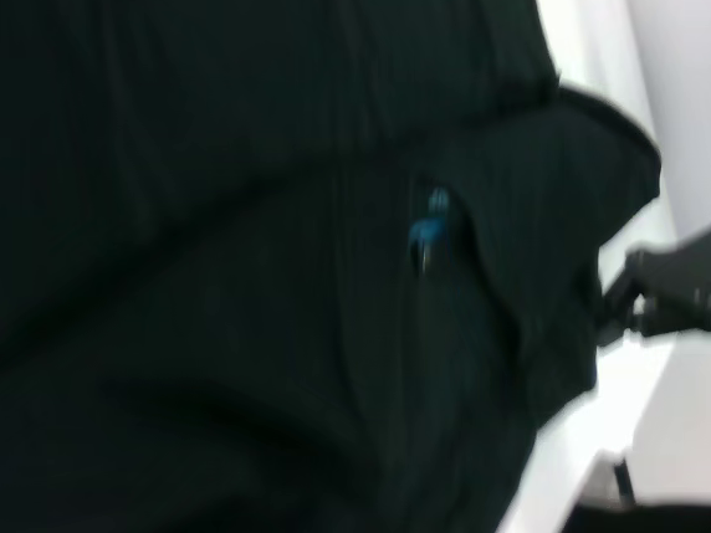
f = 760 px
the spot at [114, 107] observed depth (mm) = 204
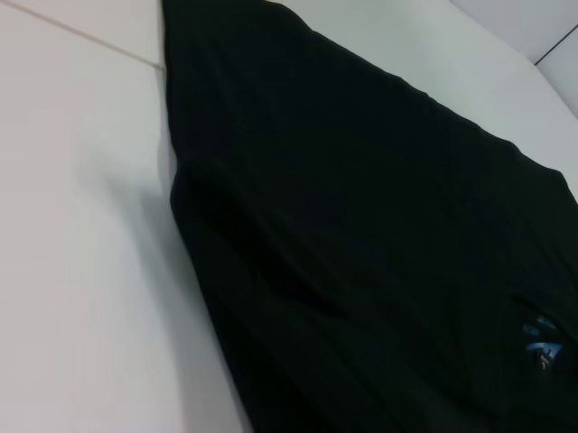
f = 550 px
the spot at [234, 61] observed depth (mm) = 356
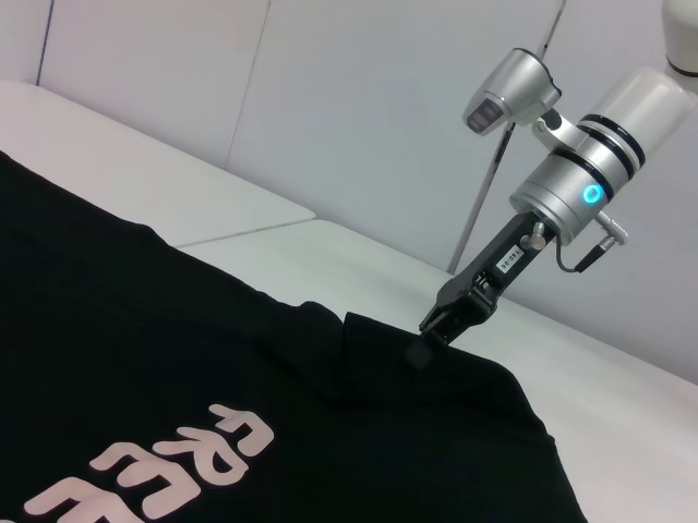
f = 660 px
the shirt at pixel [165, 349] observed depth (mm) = 460
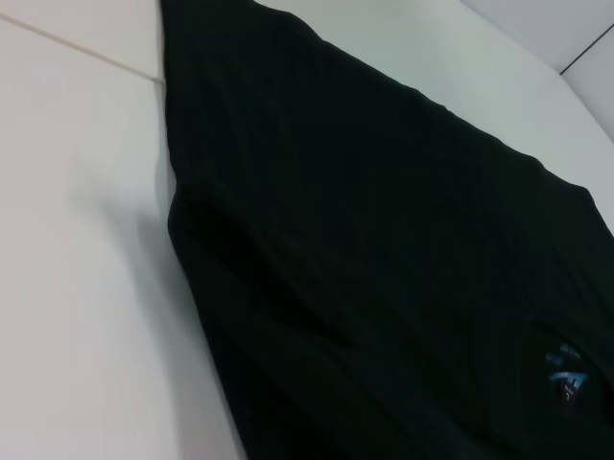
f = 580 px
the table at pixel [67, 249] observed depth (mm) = 207
